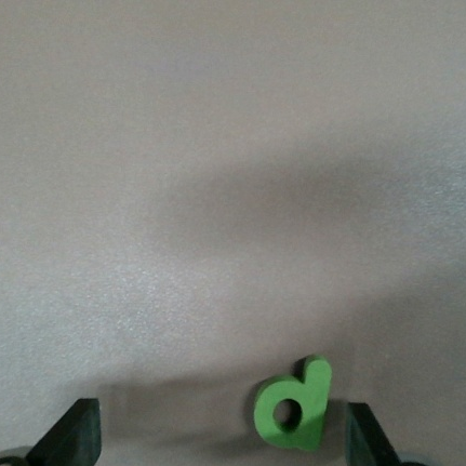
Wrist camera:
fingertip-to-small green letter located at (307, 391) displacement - 3.0 centimetres right, 2.0 centimetres up and 1.8 centimetres back
